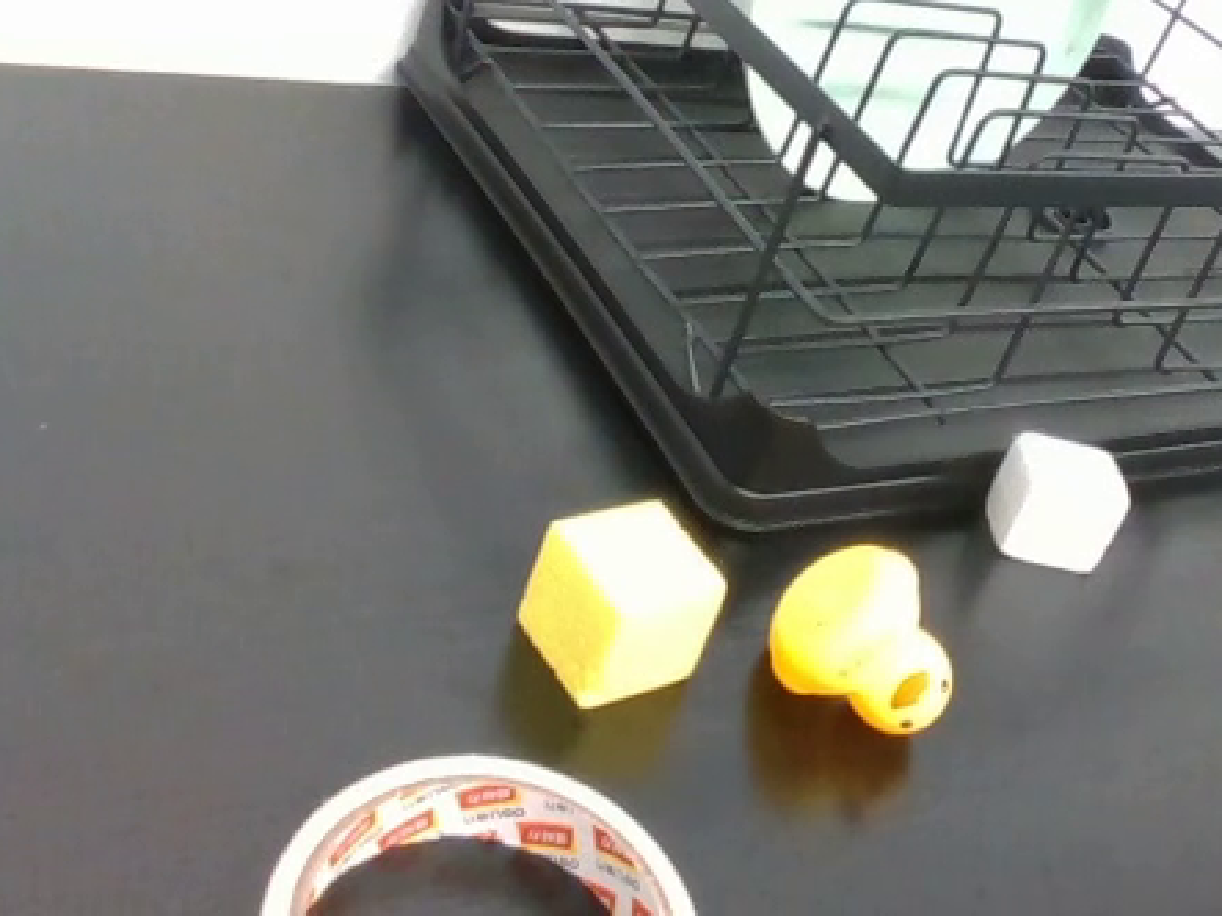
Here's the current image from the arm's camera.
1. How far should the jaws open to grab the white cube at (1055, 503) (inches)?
approximately 1.8 inches
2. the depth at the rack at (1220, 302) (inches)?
approximately 27.4 inches
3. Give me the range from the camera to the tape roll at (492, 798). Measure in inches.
approximately 15.1 inches
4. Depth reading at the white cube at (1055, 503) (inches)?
approximately 21.5 inches
